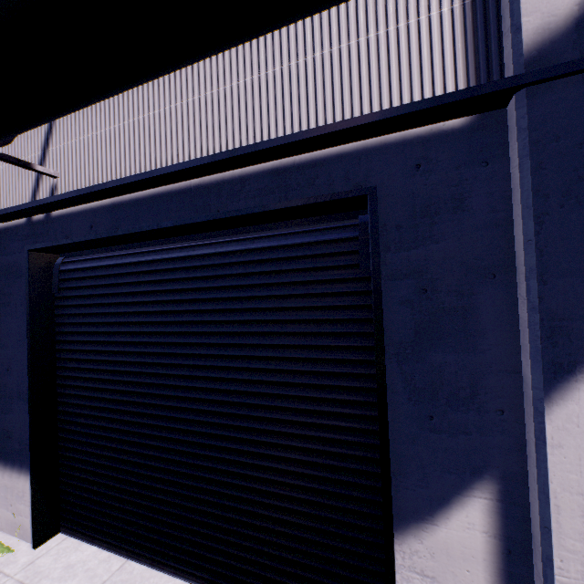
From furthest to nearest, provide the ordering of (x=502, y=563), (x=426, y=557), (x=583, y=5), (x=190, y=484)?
(x=190, y=484) → (x=426, y=557) → (x=502, y=563) → (x=583, y=5)

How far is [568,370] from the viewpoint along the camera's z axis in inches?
75.9

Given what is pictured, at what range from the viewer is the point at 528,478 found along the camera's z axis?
2168 millimetres

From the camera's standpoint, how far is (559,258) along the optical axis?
1.95 m

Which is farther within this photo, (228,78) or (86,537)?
(86,537)

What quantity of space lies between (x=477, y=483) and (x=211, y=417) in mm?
2744

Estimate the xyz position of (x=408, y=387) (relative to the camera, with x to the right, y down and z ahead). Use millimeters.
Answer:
(987, 809, 2477)

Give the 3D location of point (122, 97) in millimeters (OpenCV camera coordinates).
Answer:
(-2148, -2472, 3705)

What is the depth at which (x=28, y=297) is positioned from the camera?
4.32 meters

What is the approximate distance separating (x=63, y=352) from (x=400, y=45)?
19.1 ft

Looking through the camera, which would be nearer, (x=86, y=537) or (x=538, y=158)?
(x=538, y=158)

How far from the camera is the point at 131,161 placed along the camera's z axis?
364 centimetres

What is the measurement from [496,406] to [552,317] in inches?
31.0

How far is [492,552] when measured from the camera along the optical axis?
226 cm

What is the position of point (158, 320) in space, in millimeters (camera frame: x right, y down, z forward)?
(-1766, 380, 3857)

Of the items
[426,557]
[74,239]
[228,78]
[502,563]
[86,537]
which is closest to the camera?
[502,563]

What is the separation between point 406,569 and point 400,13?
476cm

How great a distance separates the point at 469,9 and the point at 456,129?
0.94 metres

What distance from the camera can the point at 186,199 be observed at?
3334 mm

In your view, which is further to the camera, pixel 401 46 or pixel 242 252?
pixel 242 252

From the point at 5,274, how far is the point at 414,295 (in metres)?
5.97

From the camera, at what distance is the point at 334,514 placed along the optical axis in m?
3.00

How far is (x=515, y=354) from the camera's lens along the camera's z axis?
2.21 m
